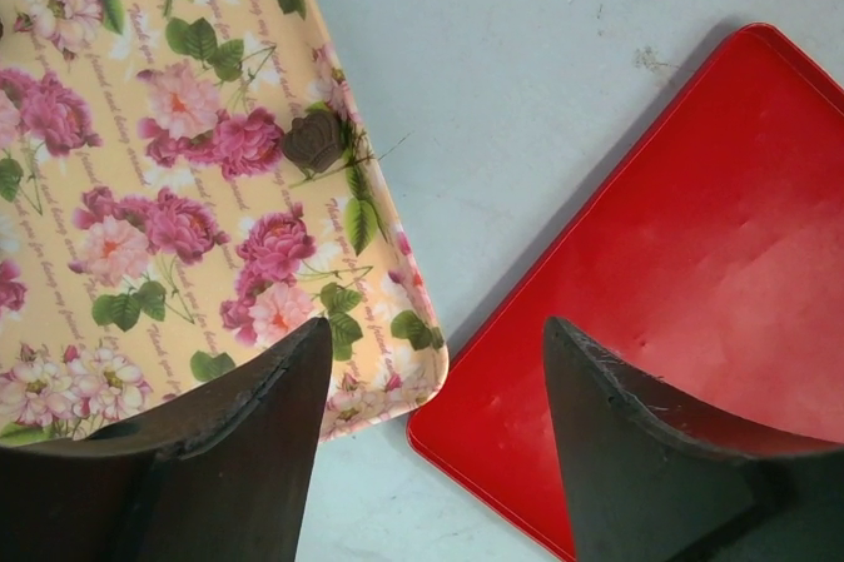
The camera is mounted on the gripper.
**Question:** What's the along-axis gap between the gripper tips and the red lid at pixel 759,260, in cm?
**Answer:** 8.0 cm

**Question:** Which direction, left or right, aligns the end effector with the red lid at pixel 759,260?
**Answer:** Right

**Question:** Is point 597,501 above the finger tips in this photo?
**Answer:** No

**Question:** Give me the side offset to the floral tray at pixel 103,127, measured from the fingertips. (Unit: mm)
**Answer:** Left: 151 mm

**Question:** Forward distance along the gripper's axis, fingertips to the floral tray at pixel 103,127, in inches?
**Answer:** 4.7 in

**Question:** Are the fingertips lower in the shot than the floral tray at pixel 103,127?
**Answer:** Yes

